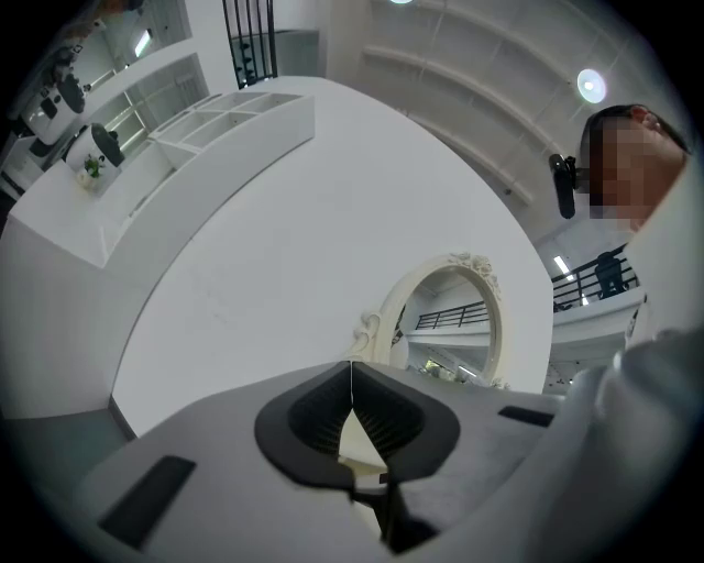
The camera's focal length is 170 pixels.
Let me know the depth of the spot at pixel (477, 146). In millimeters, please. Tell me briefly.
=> The spot at pixel (477, 146) sits about 2949 millimeters away.
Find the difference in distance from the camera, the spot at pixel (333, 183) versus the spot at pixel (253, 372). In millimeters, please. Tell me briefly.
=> Close to 269 millimeters.
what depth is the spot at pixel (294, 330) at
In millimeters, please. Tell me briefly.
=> Around 477 millimeters.
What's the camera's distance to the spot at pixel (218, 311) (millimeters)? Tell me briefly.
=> Maybe 460 millimeters.
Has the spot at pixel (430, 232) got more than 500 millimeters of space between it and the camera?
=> yes
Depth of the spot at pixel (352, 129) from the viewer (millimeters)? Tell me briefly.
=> Estimated at 887 millimeters.
